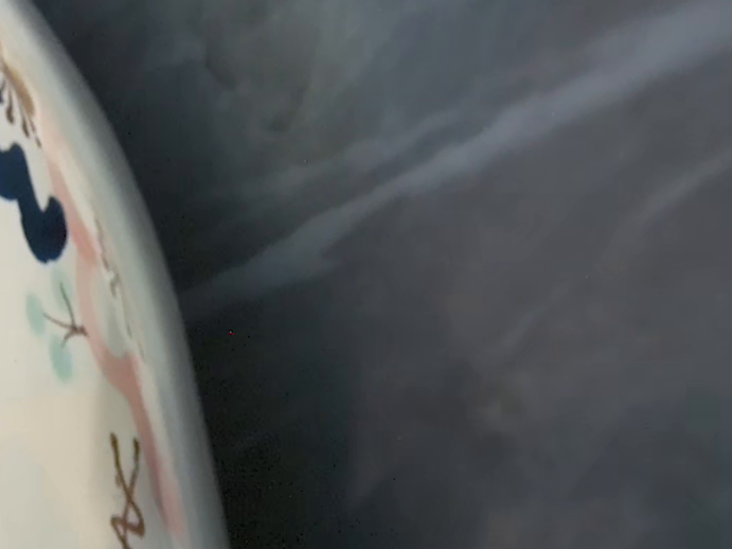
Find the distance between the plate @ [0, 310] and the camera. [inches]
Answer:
4.6in
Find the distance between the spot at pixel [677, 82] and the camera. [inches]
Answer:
2.4in
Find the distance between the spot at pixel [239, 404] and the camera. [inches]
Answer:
3.7in
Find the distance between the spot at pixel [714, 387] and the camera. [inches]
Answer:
2.5in
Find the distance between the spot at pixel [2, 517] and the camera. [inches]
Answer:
5.2in
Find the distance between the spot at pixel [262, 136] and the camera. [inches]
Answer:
3.3in
